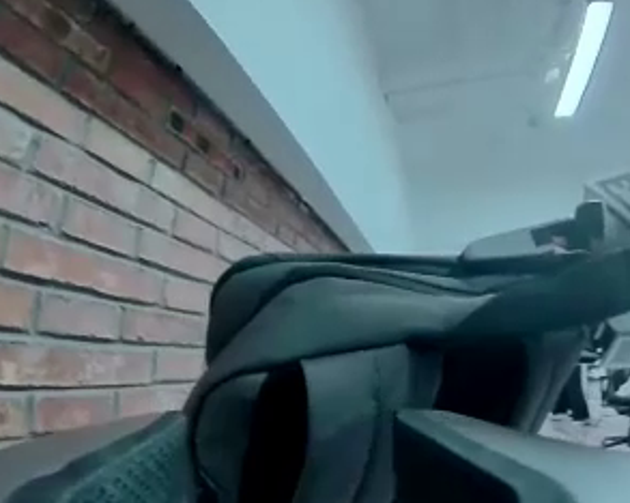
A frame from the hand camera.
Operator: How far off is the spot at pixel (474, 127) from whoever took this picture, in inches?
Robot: Approx. 117.9 in
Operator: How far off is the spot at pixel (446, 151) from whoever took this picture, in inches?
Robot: Approx. 134.9 in
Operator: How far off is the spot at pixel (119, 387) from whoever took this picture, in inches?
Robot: Approx. 15.0 in
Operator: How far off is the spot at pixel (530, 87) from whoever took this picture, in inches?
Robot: Approx. 91.6 in
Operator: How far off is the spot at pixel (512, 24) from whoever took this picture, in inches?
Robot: Approx. 74.8 in
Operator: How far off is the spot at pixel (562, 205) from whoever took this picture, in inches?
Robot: Approx. 126.7 in
